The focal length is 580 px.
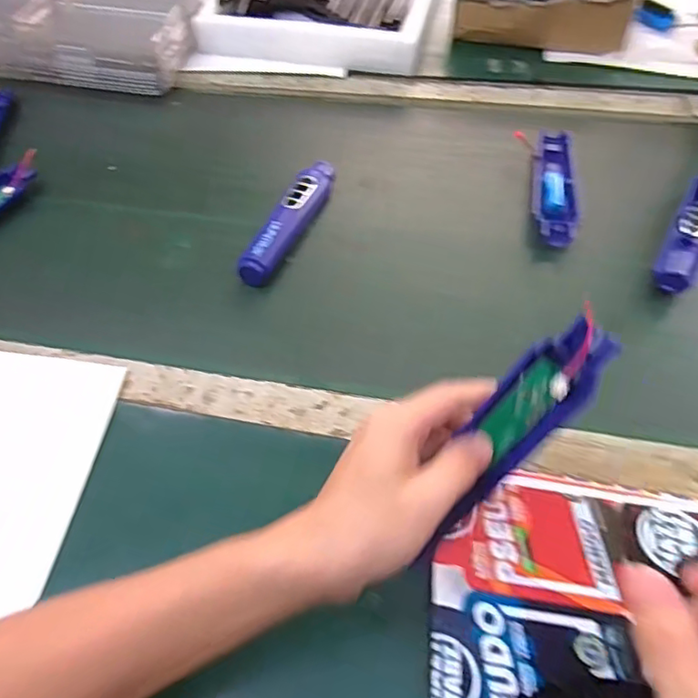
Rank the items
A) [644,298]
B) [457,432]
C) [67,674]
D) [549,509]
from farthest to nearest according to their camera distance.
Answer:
[644,298]
[549,509]
[457,432]
[67,674]

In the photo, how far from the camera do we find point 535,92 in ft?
2.32

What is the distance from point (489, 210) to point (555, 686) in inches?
16.22

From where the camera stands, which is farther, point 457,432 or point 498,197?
point 498,197

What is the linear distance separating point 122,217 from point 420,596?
460 millimetres

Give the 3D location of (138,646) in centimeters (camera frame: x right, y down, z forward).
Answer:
(-10.2, 14.1, 27.9)

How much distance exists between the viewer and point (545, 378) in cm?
34.2

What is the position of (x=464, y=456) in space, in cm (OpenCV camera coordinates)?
(6.0, 5.6, 33.3)

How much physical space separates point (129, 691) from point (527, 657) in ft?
0.73

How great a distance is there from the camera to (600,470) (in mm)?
442

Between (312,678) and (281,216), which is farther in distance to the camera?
(281,216)

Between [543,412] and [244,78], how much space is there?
0.57 metres

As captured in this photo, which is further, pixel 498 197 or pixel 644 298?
pixel 498 197

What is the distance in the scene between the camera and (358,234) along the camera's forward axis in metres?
0.58

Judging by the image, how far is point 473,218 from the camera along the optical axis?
60.0cm

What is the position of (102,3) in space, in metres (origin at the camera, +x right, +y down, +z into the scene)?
(-0.352, -0.496, 0.762)

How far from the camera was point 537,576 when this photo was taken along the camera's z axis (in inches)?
15.35

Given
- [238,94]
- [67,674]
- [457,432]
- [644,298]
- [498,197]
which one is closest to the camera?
[67,674]

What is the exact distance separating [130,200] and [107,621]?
0.45 m

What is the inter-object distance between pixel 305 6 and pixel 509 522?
26.10 inches

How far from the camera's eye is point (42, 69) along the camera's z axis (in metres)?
0.68

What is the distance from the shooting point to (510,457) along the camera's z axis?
0.34 m

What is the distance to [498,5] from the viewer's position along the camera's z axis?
27.82 inches
